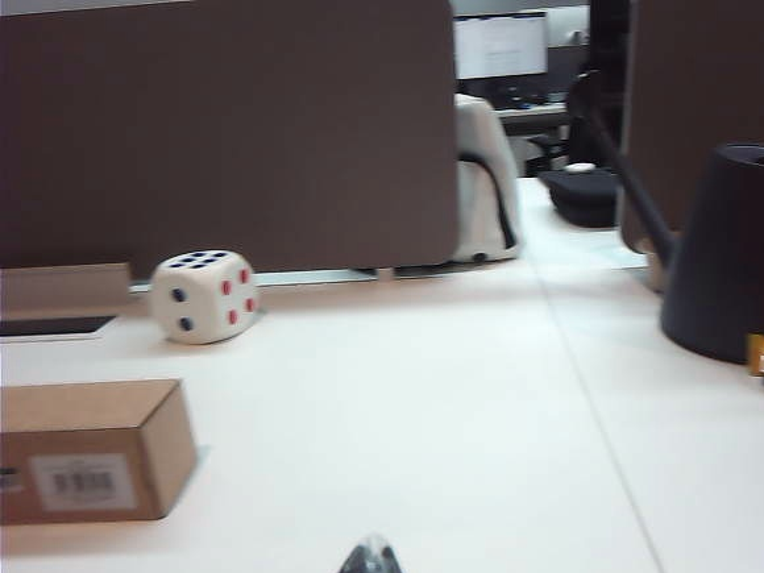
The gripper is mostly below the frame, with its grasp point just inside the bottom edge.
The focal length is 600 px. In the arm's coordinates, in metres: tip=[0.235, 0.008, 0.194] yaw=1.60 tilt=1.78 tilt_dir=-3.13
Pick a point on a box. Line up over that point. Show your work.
Box: at (98, 451)
Going straight down, the gripper lands: below the image
Gap right in the image ~ -0.203 m
Gap up in the image ~ 0.232 m
Image right, in the arm's axes = (cos(yaw), sin(yaw)) = (cos(1.60), sin(1.60)) = (-0.029, 1.000)
Image up, in the arm's axes = (-sin(yaw), cos(yaw)) = (-1.000, -0.029)
Move = gap right * image right + gap up * image up = -0.203 * (-0.029, 1.000) + 0.232 * (-1.000, -0.029) = (-0.226, -0.210) m
Goal = tip + move = (0.235, 0.008) + (-0.226, -0.210) = (0.009, -0.202) m
Length of the move = sqrt((-0.226)**2 + (-0.210)**2) = 0.309 m
Lined up before the move (within 0.02 m)? 0.309 >= 0.02, so no
